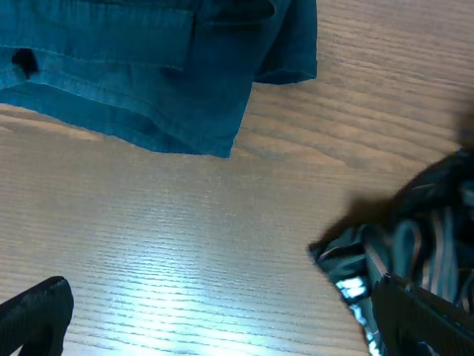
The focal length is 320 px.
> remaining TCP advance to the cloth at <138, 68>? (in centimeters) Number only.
18.6
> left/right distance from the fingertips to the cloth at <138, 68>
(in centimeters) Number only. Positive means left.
+6.5
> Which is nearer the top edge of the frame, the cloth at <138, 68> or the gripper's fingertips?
the cloth at <138, 68>
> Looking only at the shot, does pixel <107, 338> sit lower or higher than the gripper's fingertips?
lower
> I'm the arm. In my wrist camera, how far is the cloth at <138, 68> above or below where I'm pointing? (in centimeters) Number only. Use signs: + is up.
+4.0
